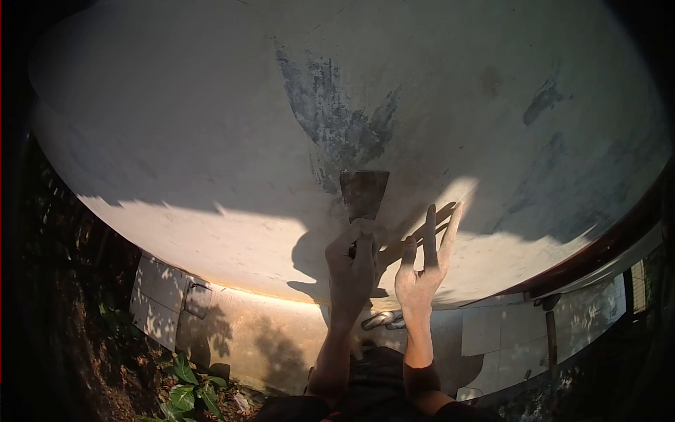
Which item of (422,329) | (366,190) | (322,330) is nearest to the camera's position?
(366,190)

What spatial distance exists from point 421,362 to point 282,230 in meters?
0.359

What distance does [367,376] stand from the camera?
0.419 m

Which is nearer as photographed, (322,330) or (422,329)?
(422,329)

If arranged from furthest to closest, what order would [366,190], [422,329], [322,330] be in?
[322,330] > [422,329] > [366,190]

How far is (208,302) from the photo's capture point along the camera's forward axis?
145.4 cm

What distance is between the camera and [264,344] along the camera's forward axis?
1.327 meters

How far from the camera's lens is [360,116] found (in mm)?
180

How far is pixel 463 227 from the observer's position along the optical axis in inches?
13.22

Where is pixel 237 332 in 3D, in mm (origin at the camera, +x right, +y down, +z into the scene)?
(-882, 918, 1354)

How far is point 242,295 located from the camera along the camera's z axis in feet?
4.926

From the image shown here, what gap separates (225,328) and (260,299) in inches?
16.63

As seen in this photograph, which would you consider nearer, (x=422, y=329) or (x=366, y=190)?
(x=366, y=190)

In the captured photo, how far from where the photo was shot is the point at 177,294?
1.449 meters

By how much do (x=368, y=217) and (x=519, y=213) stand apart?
0.854 ft

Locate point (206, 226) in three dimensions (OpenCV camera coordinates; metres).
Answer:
(-0.340, 0.025, 0.437)

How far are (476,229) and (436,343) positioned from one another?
142.8 centimetres

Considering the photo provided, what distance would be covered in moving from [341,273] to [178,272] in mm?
2149

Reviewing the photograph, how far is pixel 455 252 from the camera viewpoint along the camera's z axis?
1.391ft

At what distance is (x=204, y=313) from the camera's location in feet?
4.602

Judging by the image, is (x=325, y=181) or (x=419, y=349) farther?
(x=419, y=349)

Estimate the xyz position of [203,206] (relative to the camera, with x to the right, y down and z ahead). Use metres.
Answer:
(-0.274, -0.017, 0.340)

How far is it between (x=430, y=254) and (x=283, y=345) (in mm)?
1522
